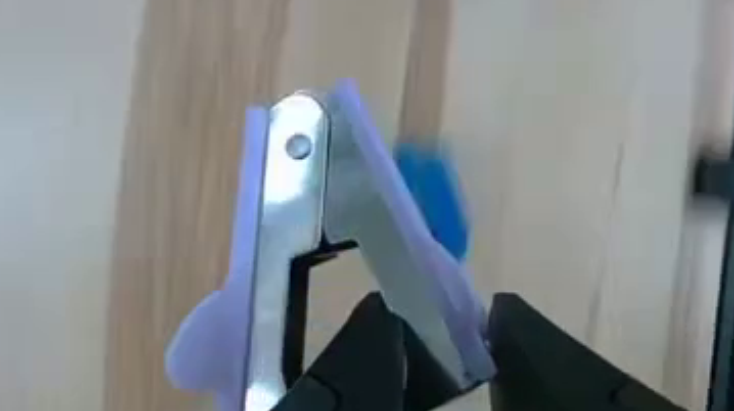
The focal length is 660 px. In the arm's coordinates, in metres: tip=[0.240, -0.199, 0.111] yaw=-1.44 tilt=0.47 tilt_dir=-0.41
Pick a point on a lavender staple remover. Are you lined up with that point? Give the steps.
Lavender staple remover: pixel (315, 238)
Spot straight below the gripper: (337, 279)
Offset right in the image ≈ -0.022 m
Offset up in the image ≈ 0.014 m
Image right, in the arm's axes = (cos(yaw), sin(yaw)) = (cos(-1.44), sin(-1.44)) = (0.130, -0.991)
Image up, in the arm's axes = (-sin(yaw), cos(yaw)) = (0.991, 0.130)
Move = offset right * image right + offset up * image up = -0.022 * (0.130, -0.991) + 0.014 * (0.991, 0.130) = (0.011, 0.024) m
New position = tip + move = (0.240, -0.199) + (0.011, 0.024) = (0.251, -0.175) m
Length of the move = sqrt(0.011^2 + 0.024^2) = 0.026 m
Lined up (within 0.02 m)? 0.026 >= 0.02, so no
